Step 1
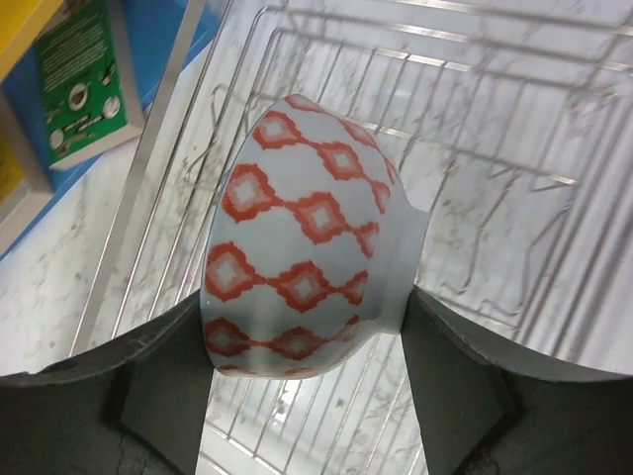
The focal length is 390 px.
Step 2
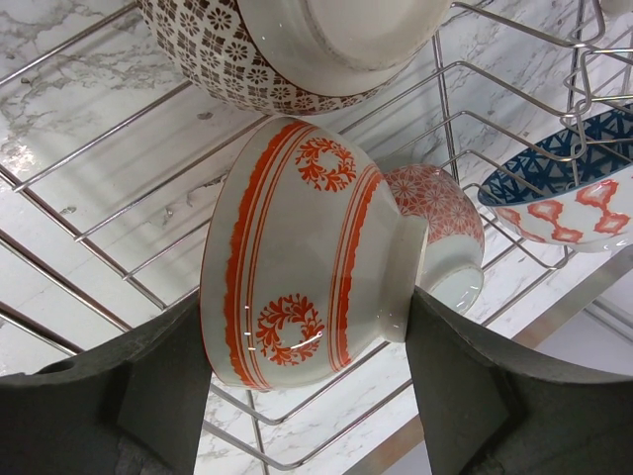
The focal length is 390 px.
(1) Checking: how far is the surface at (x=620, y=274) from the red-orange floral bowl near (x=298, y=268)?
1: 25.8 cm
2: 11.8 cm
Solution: 1: 25.8 cm
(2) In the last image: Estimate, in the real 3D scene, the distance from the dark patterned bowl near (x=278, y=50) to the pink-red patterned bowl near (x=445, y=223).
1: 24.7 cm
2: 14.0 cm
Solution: 2: 14.0 cm
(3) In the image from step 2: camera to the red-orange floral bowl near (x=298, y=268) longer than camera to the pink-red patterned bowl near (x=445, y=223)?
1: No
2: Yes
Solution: 1: No
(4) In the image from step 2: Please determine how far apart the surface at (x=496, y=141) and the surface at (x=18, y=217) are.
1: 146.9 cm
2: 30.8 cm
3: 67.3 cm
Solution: 2: 30.8 cm
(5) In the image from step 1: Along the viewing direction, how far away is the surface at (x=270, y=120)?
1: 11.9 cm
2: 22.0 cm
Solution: 1: 11.9 cm
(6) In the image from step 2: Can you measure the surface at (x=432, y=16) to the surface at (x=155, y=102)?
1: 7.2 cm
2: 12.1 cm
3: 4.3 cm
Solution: 2: 12.1 cm
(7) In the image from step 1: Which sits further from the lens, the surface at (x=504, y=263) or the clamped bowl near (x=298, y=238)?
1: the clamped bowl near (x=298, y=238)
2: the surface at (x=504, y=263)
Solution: 2: the surface at (x=504, y=263)
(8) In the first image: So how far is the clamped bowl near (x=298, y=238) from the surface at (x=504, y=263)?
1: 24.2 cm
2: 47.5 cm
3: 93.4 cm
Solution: 1: 24.2 cm
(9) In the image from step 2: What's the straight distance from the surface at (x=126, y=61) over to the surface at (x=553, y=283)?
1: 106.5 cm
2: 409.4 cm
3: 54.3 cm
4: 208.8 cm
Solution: 3: 54.3 cm
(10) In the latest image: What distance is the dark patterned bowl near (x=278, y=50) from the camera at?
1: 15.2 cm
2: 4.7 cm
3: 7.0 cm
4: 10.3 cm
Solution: 4: 10.3 cm
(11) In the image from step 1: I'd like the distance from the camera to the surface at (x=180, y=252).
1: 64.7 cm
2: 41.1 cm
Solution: 2: 41.1 cm
